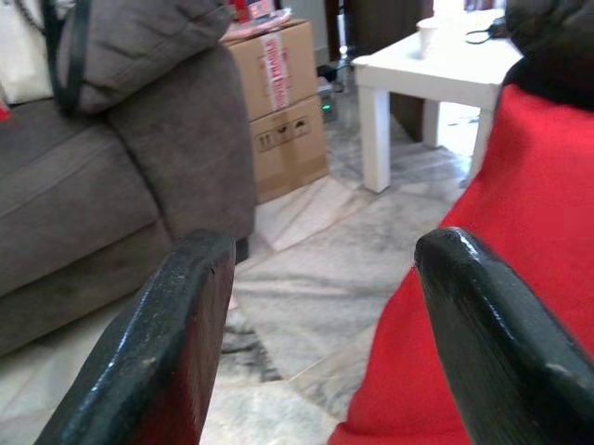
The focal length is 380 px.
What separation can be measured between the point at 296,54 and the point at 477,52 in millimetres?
384

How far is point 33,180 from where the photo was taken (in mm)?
532

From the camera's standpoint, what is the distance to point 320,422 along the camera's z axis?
1.879 feet

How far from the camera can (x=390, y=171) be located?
3.391 ft

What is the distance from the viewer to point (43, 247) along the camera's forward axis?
576 mm

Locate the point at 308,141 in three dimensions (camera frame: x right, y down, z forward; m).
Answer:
(0.022, -0.205, 0.987)

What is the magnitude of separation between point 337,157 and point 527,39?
0.817m

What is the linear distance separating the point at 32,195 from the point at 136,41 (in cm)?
26.2

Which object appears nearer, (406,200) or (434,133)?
(406,200)

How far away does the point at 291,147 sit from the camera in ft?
3.182

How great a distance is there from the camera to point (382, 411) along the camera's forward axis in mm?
348

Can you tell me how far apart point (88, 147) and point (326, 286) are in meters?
0.492

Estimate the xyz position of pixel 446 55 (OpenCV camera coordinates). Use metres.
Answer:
(0.285, -0.320, 0.732)

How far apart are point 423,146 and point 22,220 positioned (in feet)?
3.192

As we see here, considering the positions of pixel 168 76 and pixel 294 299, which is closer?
pixel 168 76

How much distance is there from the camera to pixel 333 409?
23.02 inches

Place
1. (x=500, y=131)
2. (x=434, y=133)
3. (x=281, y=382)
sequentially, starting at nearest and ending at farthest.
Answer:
(x=500, y=131), (x=281, y=382), (x=434, y=133)

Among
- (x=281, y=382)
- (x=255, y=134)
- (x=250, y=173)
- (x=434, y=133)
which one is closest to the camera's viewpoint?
(x=281, y=382)

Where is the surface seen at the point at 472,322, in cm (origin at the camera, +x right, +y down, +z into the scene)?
(3.2, 1.9, 6.9)

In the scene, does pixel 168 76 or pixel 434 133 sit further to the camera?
pixel 434 133

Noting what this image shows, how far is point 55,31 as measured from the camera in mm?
580

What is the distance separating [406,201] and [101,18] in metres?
0.716

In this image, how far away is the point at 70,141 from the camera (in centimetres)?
55.0
